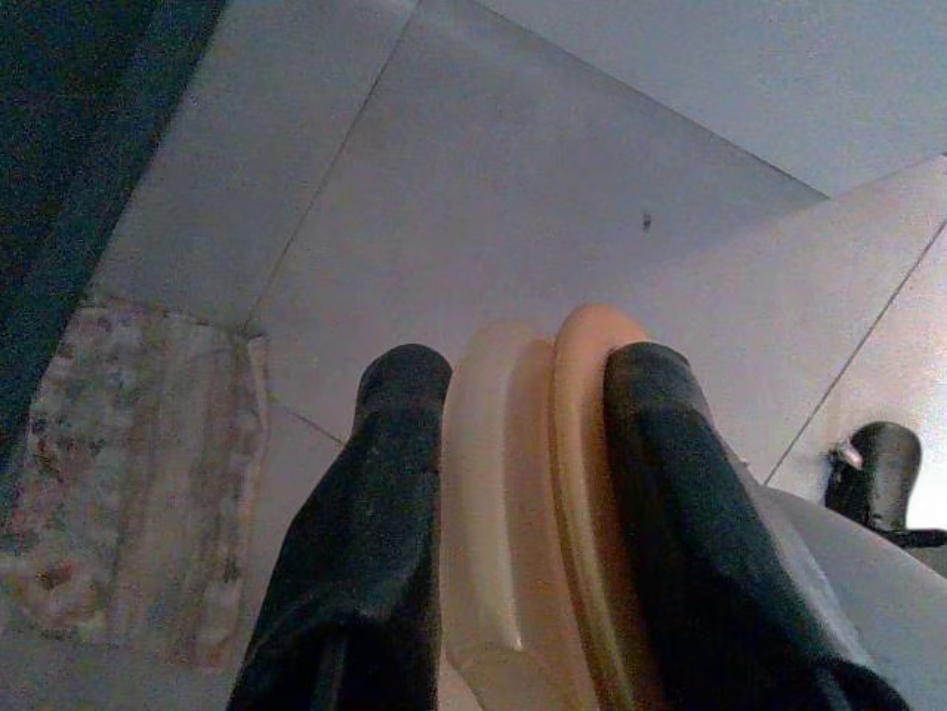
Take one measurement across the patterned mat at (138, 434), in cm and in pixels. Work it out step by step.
Real size ≈ 39.6 cm
Edge pixels: (108, 643), (156, 310)
Size in the image = √((156 - 108)² + (643 - 310)²) = 336 px
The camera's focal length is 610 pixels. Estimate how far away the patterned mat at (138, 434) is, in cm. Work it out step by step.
Depth = focal length · real size / size in the image = 610 · 39.6 / 336 = 71.9 cm
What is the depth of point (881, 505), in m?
0.596
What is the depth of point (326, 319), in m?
0.681
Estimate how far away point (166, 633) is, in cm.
70.0
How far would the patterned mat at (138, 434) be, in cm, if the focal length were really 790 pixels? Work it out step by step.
Depth = focal length · real size / size in the image = 790 · 39.6 / 336 = 93.1 cm
